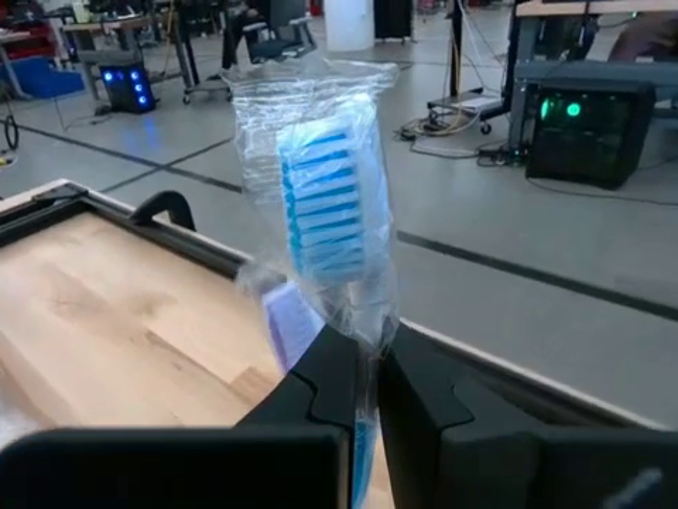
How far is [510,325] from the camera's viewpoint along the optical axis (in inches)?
64.61

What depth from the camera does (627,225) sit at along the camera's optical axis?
7.009ft

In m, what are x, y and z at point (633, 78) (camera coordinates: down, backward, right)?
(-0.868, -2.308, 1.451)

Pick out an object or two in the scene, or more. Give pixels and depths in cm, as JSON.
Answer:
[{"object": "wrapped blue-bristled toothbrush", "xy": [324, 191], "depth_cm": 7.9}]

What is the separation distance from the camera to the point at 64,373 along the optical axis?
0.374 metres

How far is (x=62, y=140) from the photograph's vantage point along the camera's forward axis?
3.996 m

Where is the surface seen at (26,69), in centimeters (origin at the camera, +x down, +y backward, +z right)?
(-214.1, -514.0, -363.4)

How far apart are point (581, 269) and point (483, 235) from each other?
0.442m

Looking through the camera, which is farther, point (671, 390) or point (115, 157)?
point (115, 157)

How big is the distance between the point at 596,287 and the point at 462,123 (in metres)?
1.905

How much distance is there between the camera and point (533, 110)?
2697 millimetres

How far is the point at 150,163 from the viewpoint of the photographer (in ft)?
10.791

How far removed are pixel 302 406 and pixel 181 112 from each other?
4.873 metres

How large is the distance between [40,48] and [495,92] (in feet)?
16.888

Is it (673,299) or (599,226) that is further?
(599,226)

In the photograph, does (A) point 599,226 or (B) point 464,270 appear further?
(A) point 599,226

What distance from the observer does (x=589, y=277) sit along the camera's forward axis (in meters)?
1.836

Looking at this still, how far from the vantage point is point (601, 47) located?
2746 mm
